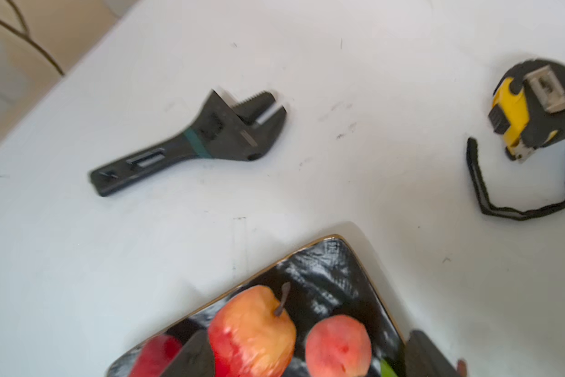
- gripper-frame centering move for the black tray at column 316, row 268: right 8 millimetres, down 70 millimetres
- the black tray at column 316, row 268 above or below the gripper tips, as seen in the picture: above
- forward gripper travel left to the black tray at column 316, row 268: 108 millimetres
